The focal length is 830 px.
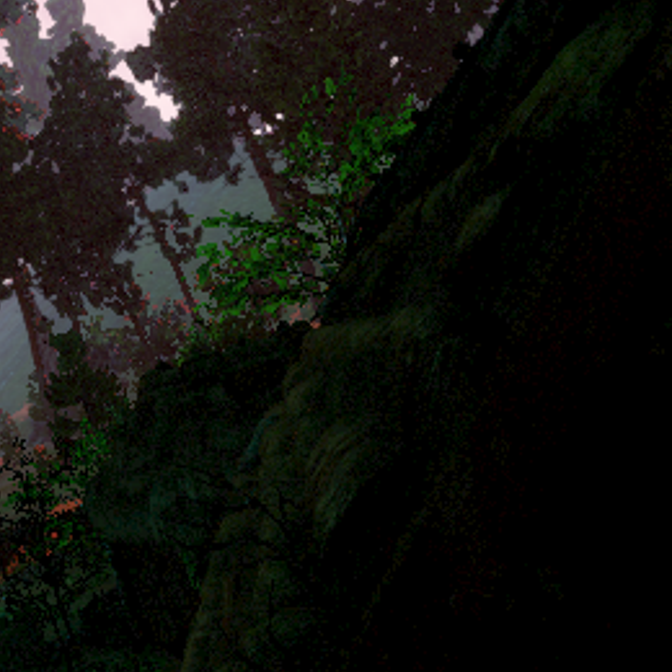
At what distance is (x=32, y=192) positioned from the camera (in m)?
58.4

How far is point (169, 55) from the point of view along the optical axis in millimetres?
63101

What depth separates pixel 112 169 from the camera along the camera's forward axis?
6107 centimetres

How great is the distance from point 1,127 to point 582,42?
61.7 meters

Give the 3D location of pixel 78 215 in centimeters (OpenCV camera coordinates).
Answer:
(-1967, -921, 6106)

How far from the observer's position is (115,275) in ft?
195

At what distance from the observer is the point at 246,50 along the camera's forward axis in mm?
65344

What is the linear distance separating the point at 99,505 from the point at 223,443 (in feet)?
15.4

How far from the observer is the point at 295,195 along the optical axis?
2366 inches

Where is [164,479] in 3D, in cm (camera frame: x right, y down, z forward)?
(-336, 273, 1561)

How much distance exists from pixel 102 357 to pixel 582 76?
75.5m

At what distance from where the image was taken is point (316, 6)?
56.8 metres

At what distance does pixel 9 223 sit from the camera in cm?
5540

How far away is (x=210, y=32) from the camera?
61633 mm

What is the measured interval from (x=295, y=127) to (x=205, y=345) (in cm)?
2431

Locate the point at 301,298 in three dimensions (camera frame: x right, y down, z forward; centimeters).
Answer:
(-147, -147, 3143)
